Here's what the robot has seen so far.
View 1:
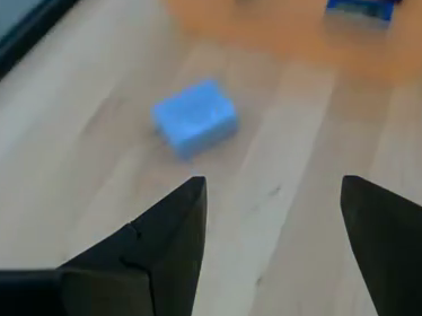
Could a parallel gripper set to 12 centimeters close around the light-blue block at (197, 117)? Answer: yes
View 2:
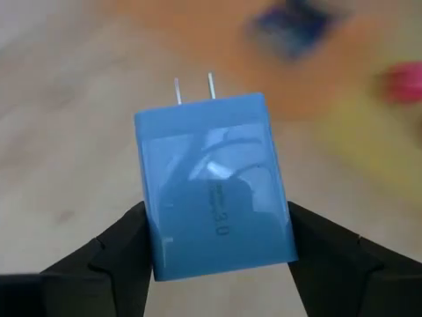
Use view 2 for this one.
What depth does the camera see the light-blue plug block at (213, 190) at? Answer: 9.0 centimeters
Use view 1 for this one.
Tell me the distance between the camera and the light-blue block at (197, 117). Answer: 28.2 centimeters
